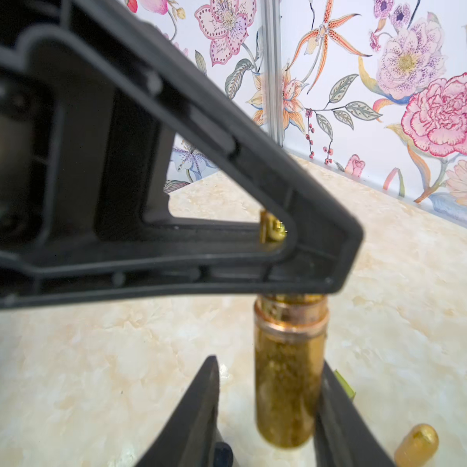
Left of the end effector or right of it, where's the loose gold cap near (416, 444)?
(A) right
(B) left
A
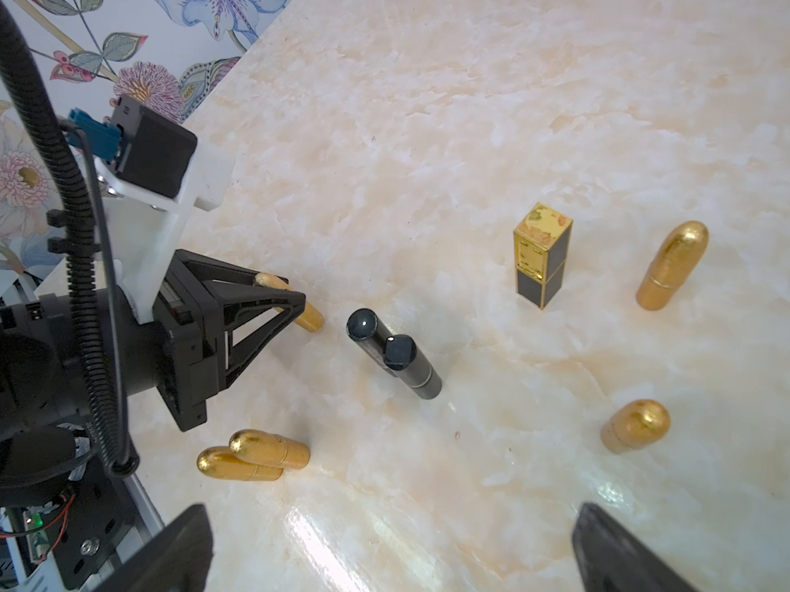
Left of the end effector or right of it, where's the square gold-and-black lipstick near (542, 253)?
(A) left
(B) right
B
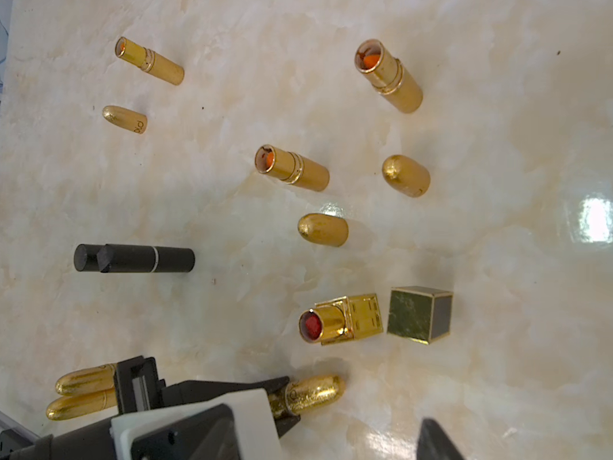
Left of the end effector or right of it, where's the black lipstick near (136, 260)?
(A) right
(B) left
B
